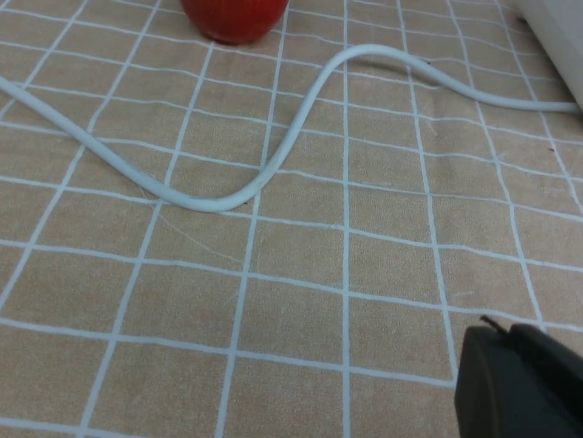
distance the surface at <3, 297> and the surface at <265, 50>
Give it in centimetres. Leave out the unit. 24.5
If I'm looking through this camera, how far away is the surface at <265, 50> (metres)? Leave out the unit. 0.383
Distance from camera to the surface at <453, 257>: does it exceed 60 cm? no
